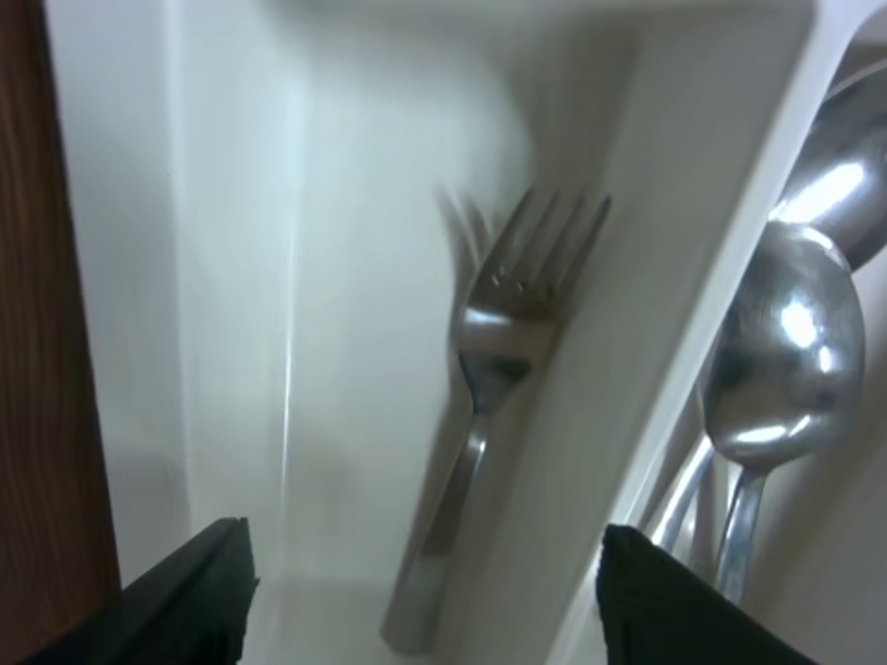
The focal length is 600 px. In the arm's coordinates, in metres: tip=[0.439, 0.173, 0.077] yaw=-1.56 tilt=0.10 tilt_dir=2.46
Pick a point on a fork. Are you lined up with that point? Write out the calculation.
Fork: at (505, 329)
Spot straight below the gripper: (440, 310)
Offset right in the image ~ 0.018 m
Offset up in the image ~ -0.003 m
Image right, in the arm's axes = (cos(yaw), sin(yaw)) = (cos(-1.56), sin(-1.56)) = (0.011, -1.000)
Image up, in the arm's axes = (-sin(yaw), cos(yaw)) = (1.000, 0.011)
Move = offset right * image right + offset up * image up = 0.018 * (0.011, -1.000) + (-0.003) * (1.000, 0.011) = (-0.003, -0.018) m
Goal = tip + move = (0.439, 0.173) + (-0.003, -0.018) = (0.436, 0.155) m
Length of the move = sqrt((-0.003)**2 + (-0.018)**2) = 0.018 m
Lined up (within 0.02 m)? 0.018 < 0.02, so yes
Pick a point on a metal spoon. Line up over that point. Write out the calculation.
Metal spoon: at (780, 396)
Spot straight below the gripper: (440, 310)
Offset right in the image ~ 0.089 m
Offset up in the image ~ -0.012 m
Image right, in the arm's axes = (cos(yaw), sin(yaw)) = (cos(-1.56), sin(-1.56)) = (0.011, -1.000)
Image up, in the arm's axes = (-sin(yaw), cos(yaw)) = (1.000, 0.011)
Move = offset right * image right + offset up * image up = 0.089 * (0.011, -1.000) + (-0.012) * (1.000, 0.011) = (-0.011, -0.089) m
Goal = tip + move = (0.439, 0.173) + (-0.011, -0.089) = (0.428, 0.084) m
Length of the move = sqrt((-0.011)**2 + (-0.089)**2) = 0.090 m
Lined up already (within 0.02 m)? 0.090 >= 0.02, so no
